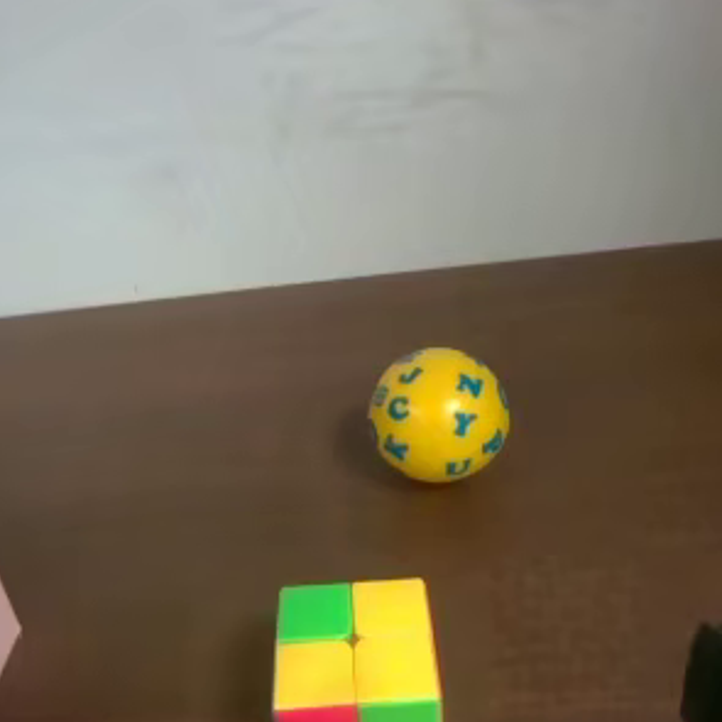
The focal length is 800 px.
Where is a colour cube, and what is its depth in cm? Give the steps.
Location: (358, 684)
Edges: (276, 698), (439, 687)
Size in the image = sqrt((439 - 276)**2 + (698 - 687)**2) = 163 px
Actual size ~ 4.8 cm
Distance = focal length * actual size / size in the image = 800 * 4.8 / 163 = 23.6 cm
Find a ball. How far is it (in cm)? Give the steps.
Location: (439, 402)
Edges: (370, 414), (507, 414)
Size in the image = 507 - 370 = 137 px
Actual size ~ 6.3 cm
Distance = focal length * actual size / size in the image = 800 * 6.3 / 137 = 36.8 cm
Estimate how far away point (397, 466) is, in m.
0.38
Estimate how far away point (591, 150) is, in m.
0.59
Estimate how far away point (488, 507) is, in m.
0.38
